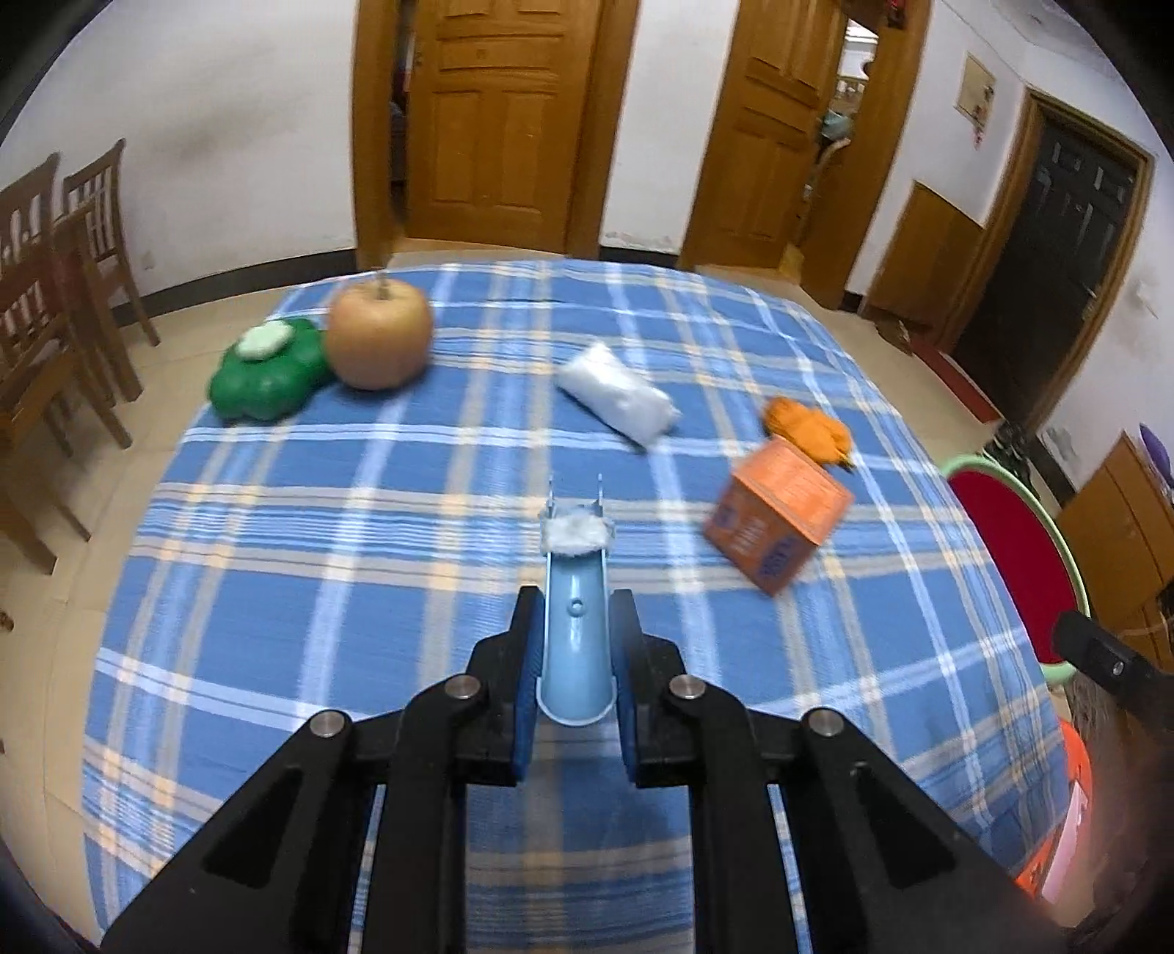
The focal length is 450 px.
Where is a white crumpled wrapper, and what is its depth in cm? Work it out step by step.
Position in the image: (617, 393)
Opposite edges: (598, 418), (635, 370)
Size in the image = √((635 − 598)² + (418 − 370)²) = 61 px
True size ≈ 3.4 cm
Distance from the camera = focal length × true size ÷ size in the image = 450 × 3.4 ÷ 61 = 25.1 cm
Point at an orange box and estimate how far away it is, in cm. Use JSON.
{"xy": [775, 514], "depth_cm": 17.0}
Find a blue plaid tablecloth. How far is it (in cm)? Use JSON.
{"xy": [367, 551], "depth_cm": 18.0}
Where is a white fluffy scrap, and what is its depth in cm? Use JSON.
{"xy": [577, 534], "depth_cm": 12.8}
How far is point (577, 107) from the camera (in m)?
1.335
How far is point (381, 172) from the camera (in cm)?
134.6
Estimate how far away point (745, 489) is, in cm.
17.7
